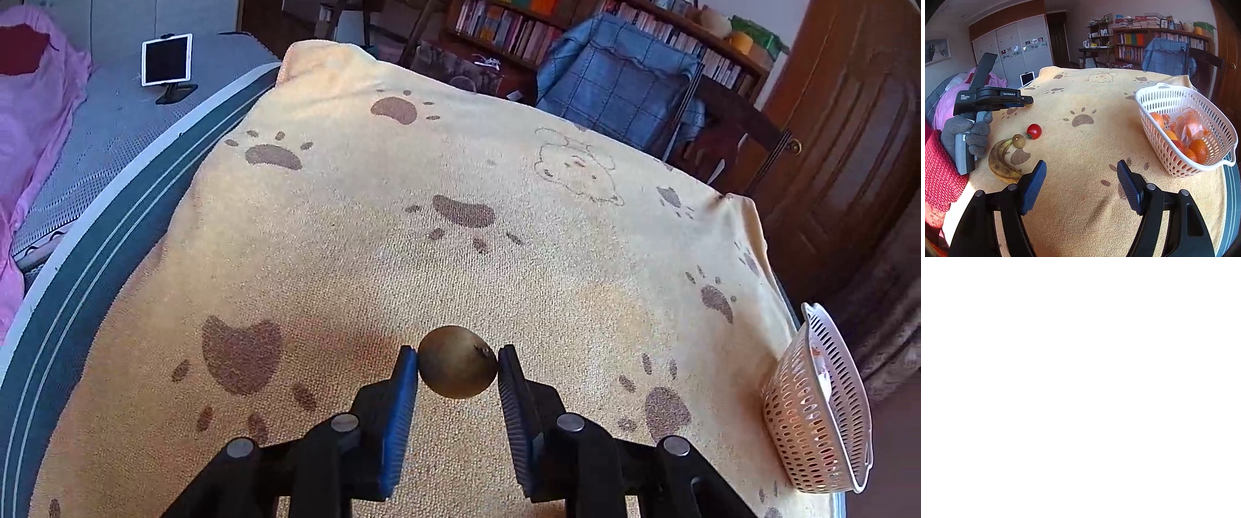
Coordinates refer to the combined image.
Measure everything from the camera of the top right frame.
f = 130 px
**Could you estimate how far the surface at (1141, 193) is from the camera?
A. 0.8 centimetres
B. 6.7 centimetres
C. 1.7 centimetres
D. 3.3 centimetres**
B.

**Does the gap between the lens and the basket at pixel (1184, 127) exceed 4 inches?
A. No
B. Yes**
B.

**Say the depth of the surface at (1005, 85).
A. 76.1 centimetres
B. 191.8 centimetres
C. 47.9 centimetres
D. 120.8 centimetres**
B.

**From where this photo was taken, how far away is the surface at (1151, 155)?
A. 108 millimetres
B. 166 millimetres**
B.

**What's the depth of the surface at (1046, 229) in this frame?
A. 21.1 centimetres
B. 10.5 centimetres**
B.

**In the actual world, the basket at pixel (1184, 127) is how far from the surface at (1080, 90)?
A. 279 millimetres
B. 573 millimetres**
A.

